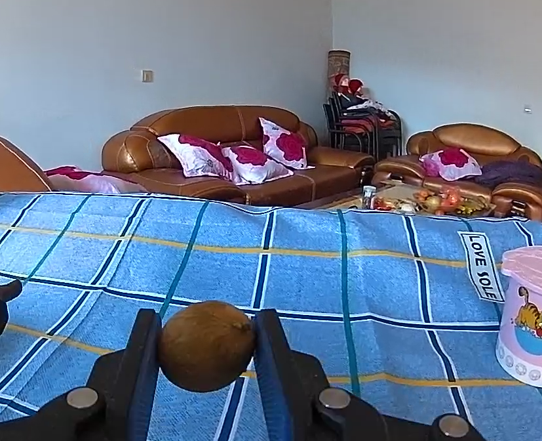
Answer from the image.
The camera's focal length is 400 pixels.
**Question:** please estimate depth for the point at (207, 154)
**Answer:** around 2374 millimetres

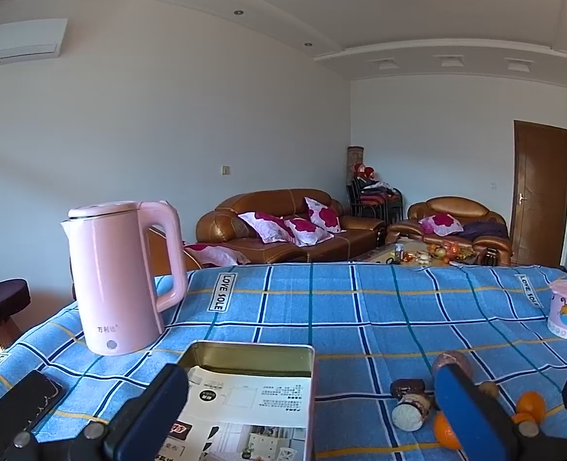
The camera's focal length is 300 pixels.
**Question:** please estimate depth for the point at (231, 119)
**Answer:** around 2912 millimetres

